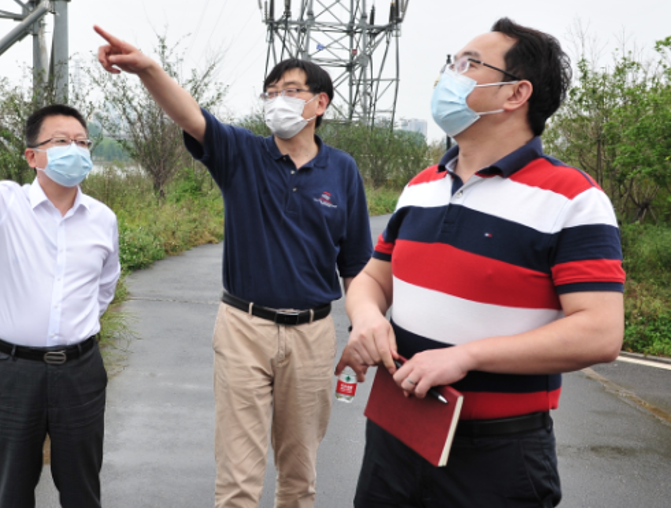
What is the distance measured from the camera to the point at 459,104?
2.36 meters

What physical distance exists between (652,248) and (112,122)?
39.0ft

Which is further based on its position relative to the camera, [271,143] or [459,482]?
[271,143]

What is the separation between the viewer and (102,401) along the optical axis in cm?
340

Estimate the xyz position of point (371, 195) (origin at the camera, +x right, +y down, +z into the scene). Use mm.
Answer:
(1214, -1997, 29280)

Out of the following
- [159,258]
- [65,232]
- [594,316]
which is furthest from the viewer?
[159,258]

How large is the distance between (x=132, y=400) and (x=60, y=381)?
3.21 meters

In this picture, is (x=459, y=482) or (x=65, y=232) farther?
(x=65, y=232)

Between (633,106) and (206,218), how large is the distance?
8.84m

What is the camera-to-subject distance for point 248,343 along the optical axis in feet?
11.2

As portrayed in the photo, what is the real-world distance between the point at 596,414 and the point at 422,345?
15.9 ft

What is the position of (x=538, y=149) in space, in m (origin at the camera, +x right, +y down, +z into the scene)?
(0.53, -0.27, 2.29)

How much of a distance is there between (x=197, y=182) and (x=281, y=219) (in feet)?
58.3

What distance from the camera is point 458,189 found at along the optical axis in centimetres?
234

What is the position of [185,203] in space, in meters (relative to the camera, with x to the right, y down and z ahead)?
(-3.30, -1.11, 18.85)

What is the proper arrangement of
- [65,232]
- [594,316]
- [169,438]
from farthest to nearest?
[169,438], [65,232], [594,316]

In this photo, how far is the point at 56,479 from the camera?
3.33 m

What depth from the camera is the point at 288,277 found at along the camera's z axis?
3.46 meters

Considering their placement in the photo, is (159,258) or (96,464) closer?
(96,464)

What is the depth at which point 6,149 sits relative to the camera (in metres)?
11.3

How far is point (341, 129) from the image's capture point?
33.1 m

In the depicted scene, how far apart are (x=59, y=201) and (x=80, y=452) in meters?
0.98

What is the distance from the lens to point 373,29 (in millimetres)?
35220
